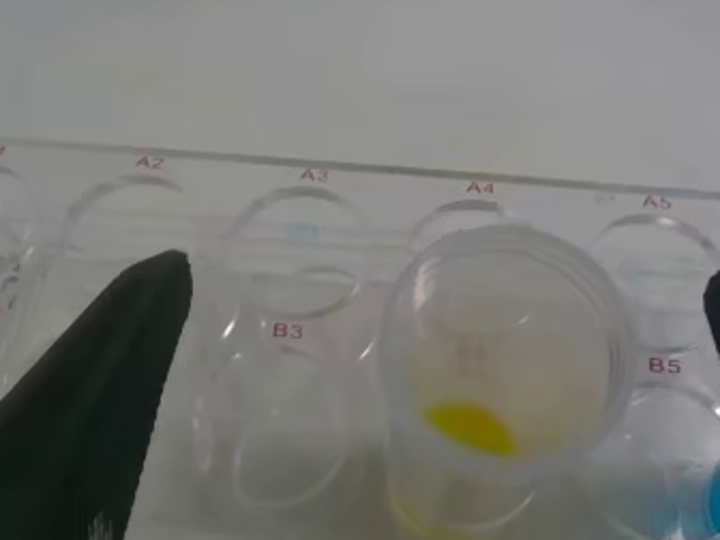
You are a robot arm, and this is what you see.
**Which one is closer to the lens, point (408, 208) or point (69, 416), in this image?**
point (69, 416)

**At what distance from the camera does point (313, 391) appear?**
0.196m

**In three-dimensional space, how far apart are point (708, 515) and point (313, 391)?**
0.108m

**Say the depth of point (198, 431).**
0.197m

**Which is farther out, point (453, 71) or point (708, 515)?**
point (453, 71)

